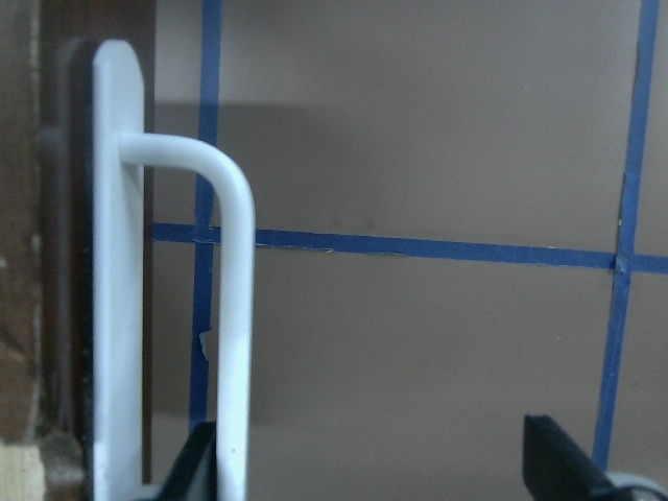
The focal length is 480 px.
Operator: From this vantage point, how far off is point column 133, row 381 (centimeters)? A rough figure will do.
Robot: About 13 cm from the camera.
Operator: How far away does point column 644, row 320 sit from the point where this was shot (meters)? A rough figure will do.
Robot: Roughly 0.28 m.
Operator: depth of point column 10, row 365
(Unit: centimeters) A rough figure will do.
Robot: The camera is 11 cm from point column 10, row 365.
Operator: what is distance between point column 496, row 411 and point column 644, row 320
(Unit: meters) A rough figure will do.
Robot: That's roughly 0.10 m.
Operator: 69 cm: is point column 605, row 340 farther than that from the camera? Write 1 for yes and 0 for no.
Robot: 0
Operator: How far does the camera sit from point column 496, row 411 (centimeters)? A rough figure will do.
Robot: The depth is 28 cm.
